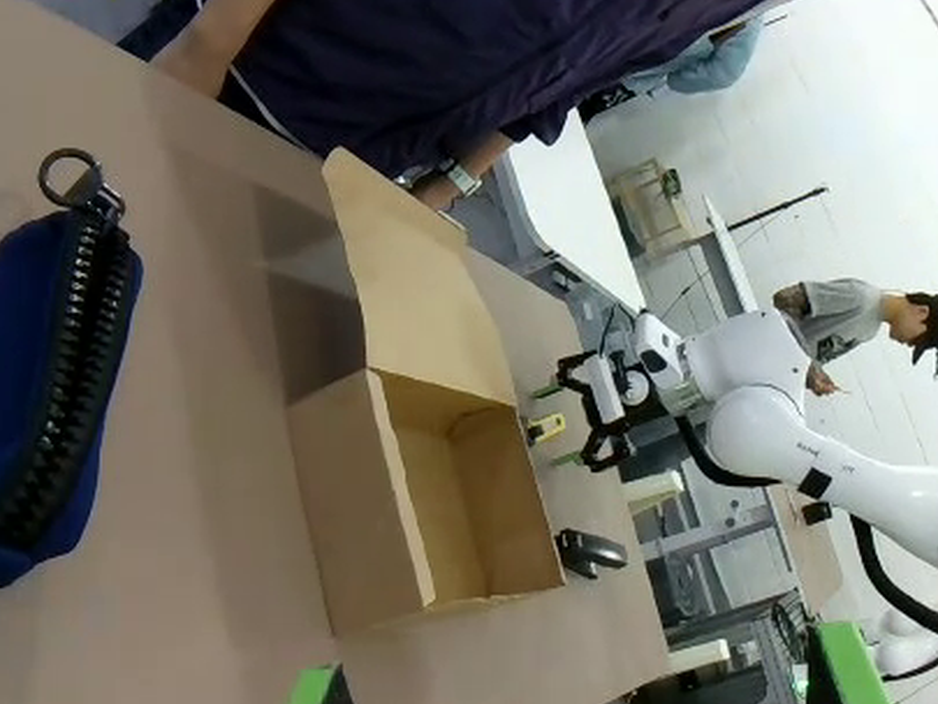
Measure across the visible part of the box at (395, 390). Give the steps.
Real span ≈ 41.1 cm
Opposite edges: (339, 153), (448, 608)
Span in pixels = √((448 − 339)² + (608 − 153)²) = 468 px
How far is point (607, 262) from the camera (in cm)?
162.9
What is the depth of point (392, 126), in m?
0.841
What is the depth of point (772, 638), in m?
2.540
